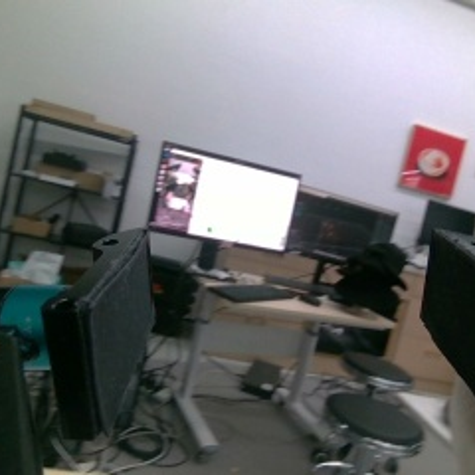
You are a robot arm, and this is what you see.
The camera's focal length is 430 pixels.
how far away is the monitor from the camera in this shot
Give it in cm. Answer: 184 cm
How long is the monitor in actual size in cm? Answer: 62 cm
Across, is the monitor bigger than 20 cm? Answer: Yes
